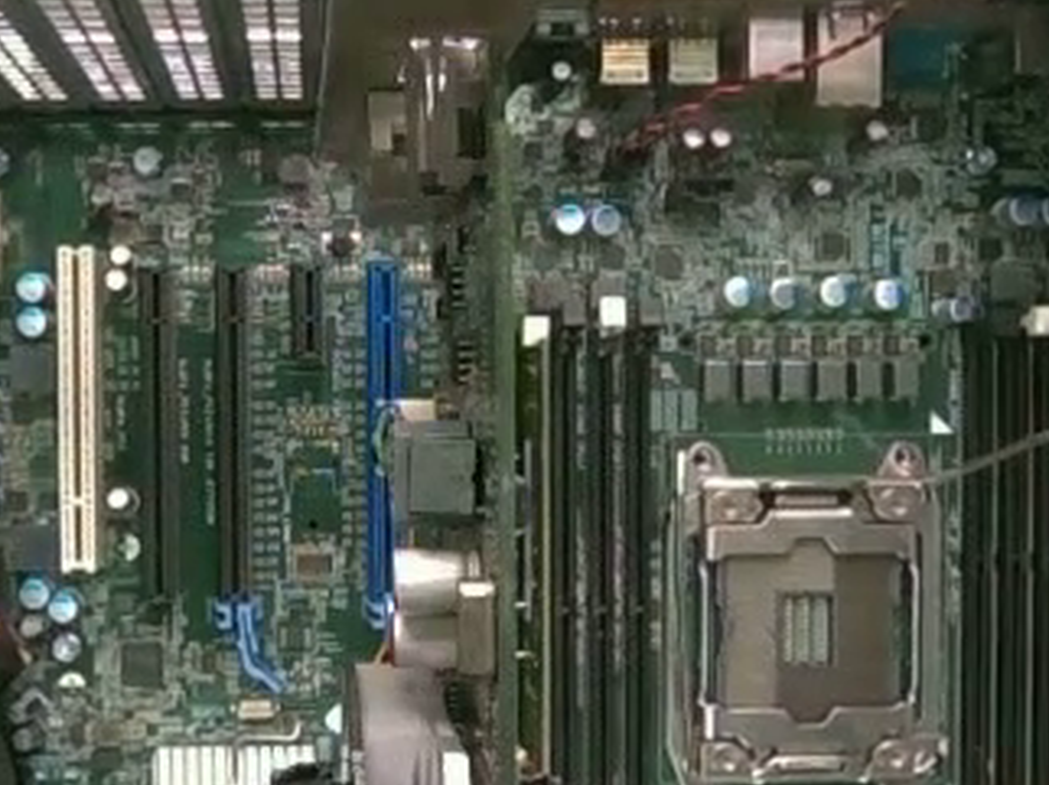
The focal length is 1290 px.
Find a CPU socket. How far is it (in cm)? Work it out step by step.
Pixel: (803, 578)
Endpoints: (802, 475), (807, 781)
Size in pixels = √((807 - 802)² + (781 - 475)²) = 306 px
Actual size ≈ 8.4 cm
Distance = focal length · actual size / size in pixels = 1290 · 8.4 / 306 = 35.4 cm
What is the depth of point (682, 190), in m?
0.349
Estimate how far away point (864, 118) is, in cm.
35.1
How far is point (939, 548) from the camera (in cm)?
35.3
